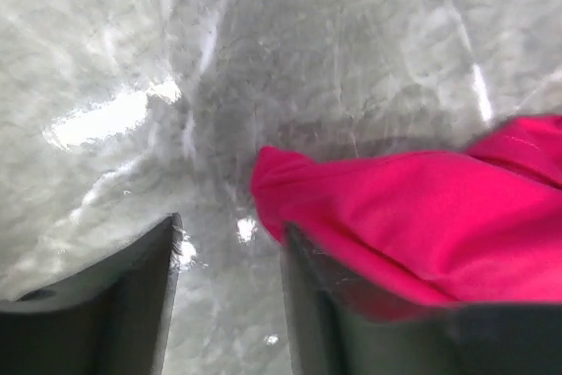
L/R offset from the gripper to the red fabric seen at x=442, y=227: right 85 mm
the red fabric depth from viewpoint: 155 mm
